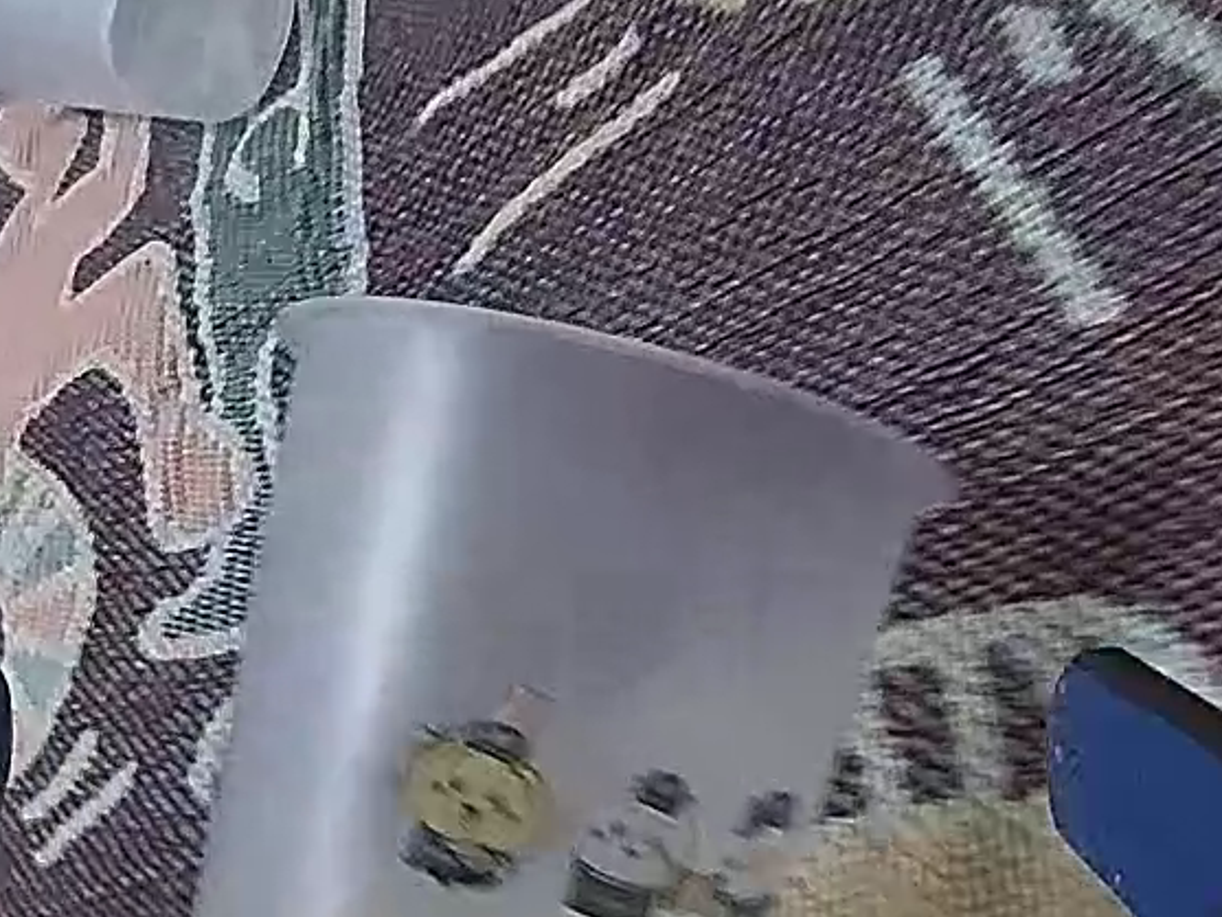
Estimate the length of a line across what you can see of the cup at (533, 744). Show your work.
Actual size ~ 6.7 cm
Edges: (237, 701), (825, 788)
Size in the image = sqrt((825 - 237)**2 + (788 - 701)**2) = 594 px
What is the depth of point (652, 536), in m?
0.169
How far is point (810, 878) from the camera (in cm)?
20.3
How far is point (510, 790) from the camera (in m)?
0.162
